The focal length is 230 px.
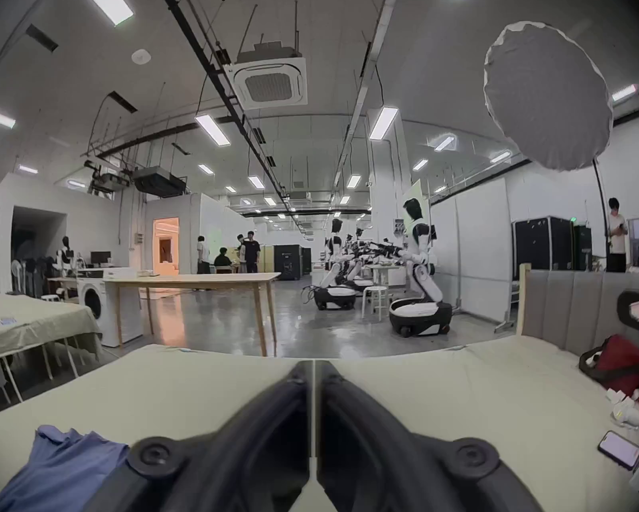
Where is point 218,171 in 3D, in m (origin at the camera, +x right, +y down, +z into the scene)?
(-4.076, -3.476, 8.271)

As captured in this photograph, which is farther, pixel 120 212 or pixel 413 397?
pixel 120 212

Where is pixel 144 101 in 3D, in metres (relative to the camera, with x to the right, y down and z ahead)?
(-4.602, -4.180, 3.882)

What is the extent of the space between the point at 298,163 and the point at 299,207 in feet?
5.945

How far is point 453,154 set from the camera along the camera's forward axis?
23.160 feet

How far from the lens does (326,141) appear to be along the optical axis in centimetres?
735.8

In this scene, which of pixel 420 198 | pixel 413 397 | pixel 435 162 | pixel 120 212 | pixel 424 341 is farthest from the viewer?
pixel 435 162

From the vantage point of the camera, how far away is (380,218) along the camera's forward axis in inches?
230.63

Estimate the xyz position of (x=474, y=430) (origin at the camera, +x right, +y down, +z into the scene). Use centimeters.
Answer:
(38.5, 42.1, 35.6)

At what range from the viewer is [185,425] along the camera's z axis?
41.3 centimetres

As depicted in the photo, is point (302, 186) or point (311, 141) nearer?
point (311, 141)

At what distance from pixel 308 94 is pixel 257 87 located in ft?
10.564

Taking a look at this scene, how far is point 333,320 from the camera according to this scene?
10.396 ft

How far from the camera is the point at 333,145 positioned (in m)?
7.608

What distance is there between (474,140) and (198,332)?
375.85 inches

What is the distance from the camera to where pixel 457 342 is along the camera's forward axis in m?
1.944

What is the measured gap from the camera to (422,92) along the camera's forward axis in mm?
4563

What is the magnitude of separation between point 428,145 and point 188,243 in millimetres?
8726

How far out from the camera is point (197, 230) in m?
6.301

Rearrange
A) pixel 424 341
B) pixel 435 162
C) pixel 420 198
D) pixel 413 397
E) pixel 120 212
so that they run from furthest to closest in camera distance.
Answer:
1. pixel 435 162
2. pixel 120 212
3. pixel 420 198
4. pixel 424 341
5. pixel 413 397

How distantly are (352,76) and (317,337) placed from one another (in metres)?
5.581

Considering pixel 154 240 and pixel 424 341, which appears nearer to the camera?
pixel 424 341

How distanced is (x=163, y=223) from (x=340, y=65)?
23.179 ft
